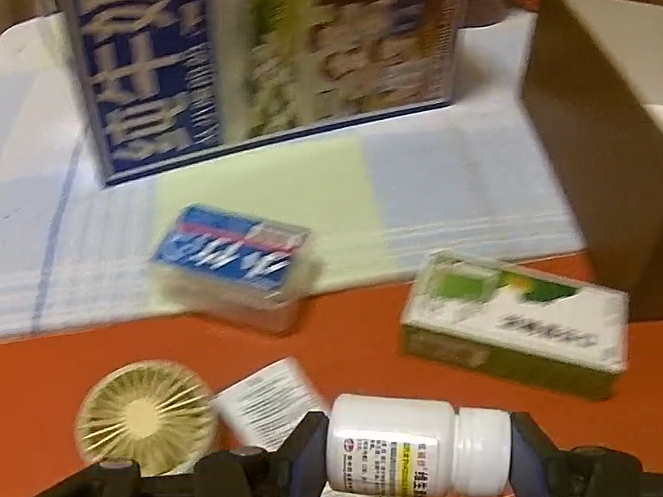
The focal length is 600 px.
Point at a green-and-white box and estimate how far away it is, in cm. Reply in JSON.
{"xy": [517, 332], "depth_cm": 29.9}
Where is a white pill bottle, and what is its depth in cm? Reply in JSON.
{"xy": [417, 446], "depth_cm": 13.6}
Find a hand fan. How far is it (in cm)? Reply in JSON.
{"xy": [145, 420], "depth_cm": 23.8}
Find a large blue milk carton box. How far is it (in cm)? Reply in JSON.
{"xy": [277, 5], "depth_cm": 33.8}
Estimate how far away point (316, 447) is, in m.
0.130
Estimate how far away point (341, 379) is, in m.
0.305
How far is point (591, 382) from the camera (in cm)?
30.0
